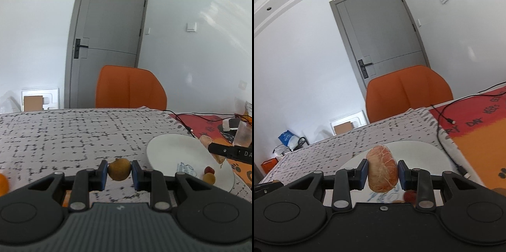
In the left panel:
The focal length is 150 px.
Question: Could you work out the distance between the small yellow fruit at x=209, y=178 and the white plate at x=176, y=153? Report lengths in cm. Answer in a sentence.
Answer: As the crow flies, the small yellow fruit at x=209, y=178 to the white plate at x=176, y=153 is 10.8 centimeters.

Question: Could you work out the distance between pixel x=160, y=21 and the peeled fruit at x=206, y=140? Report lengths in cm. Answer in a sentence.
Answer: As the crow flies, pixel x=160, y=21 to the peeled fruit at x=206, y=140 is 154.8 centimeters.

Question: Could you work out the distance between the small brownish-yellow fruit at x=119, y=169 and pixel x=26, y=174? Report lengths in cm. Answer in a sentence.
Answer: As the crow flies, the small brownish-yellow fruit at x=119, y=169 to pixel x=26, y=174 is 19.1 centimeters.

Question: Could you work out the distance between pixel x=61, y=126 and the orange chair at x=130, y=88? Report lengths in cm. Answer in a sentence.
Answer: As the crow flies, pixel x=61, y=126 to the orange chair at x=130, y=88 is 57.7 centimeters.

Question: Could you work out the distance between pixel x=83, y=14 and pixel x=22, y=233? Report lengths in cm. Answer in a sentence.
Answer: As the crow flies, pixel x=83, y=14 to pixel x=22, y=233 is 179.6 centimeters.

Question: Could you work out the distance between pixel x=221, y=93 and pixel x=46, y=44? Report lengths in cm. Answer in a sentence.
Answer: As the crow flies, pixel x=221, y=93 to pixel x=46, y=44 is 169.2 centimeters.

